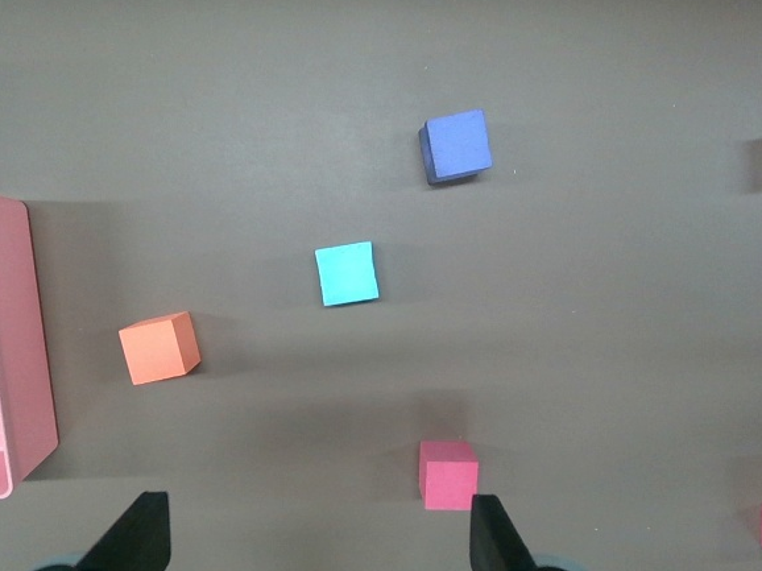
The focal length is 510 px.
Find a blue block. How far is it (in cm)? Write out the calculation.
Pixel: (454, 141)
Edges: (422, 153), (487, 139)
Span in pixels = √((487 − 422)² + (153 − 139)²) = 66 px
Physical span ≈ 7.0 cm
Depth = focal length × physical span / span in pixels = 510 × 7.0 / 66 = 54.1 cm
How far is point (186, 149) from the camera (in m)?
0.57
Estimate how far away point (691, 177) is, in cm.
58.0
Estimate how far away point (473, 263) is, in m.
0.59
